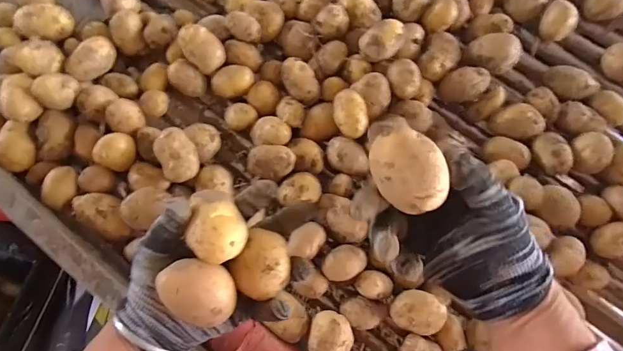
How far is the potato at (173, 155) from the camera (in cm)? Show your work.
Edges: (164, 129), (189, 180)
Actual size ≈ 6.2 cm
Apparent size = √((189 - 164)² + (180 - 129)²) = 57 px
Focal length ≈ 380 px
Depth = focal length × actual size / apparent size = 380 × 6.2 / 57 = 41.3 cm
